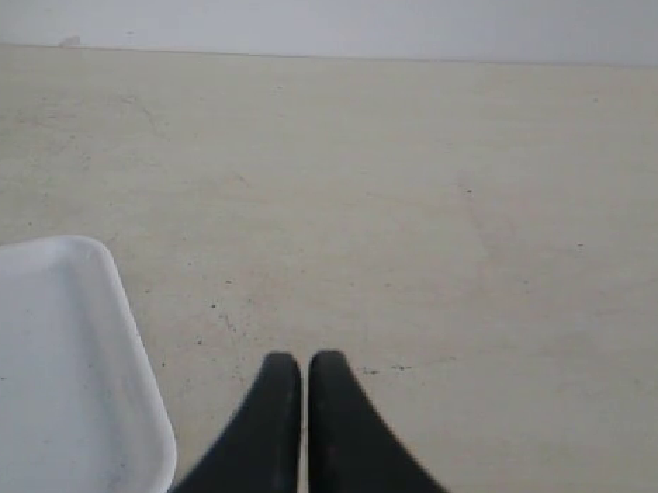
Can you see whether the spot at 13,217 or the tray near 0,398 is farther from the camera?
spot at 13,217
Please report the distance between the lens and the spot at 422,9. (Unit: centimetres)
64.1
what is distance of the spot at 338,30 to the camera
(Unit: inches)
25.7
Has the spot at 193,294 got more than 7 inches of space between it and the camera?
yep
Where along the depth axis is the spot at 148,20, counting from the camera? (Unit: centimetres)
64.2
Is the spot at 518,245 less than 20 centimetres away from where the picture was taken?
nope
